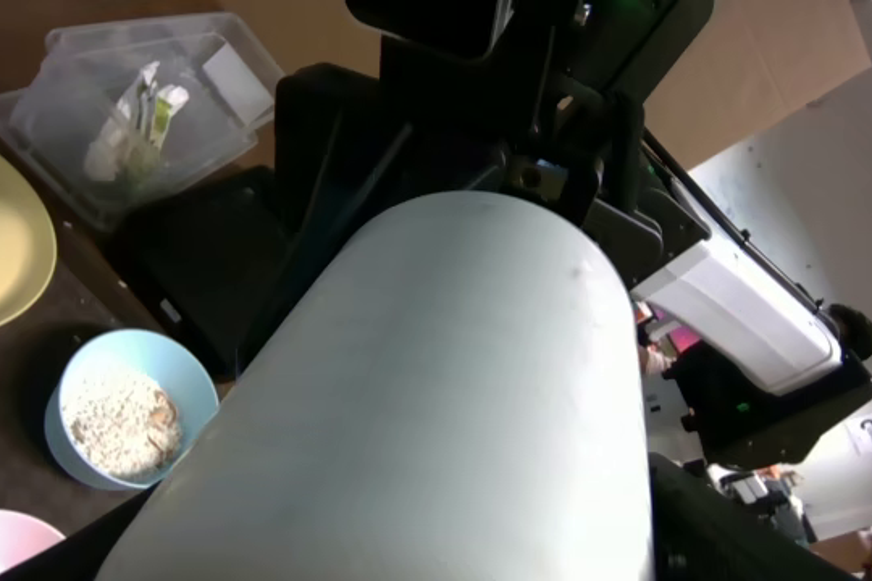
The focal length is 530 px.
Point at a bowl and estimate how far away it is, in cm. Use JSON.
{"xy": [131, 347], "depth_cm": 39.9}
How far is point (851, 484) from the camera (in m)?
3.369
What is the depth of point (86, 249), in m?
0.445
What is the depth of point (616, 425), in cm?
7.9
